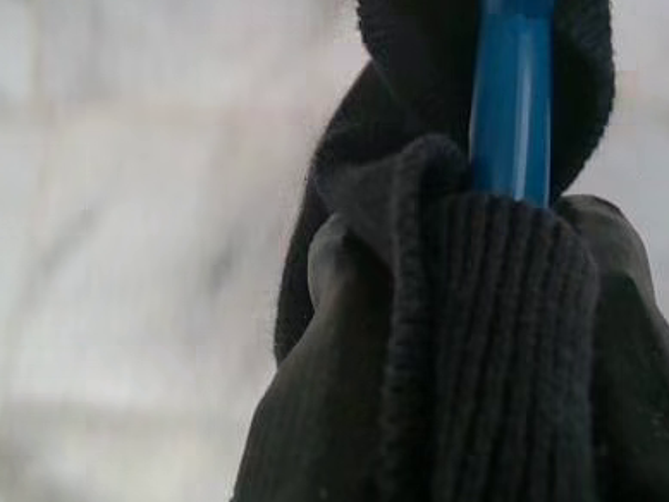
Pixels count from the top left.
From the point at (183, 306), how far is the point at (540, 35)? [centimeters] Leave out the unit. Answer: 66.3
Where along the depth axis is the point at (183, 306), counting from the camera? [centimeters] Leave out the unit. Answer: 71.3
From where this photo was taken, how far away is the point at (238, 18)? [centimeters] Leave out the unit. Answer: 77.9
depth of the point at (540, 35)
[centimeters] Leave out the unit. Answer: 7.8
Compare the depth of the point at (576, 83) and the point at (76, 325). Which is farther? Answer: point at (76, 325)
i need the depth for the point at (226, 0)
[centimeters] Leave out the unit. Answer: 78.6
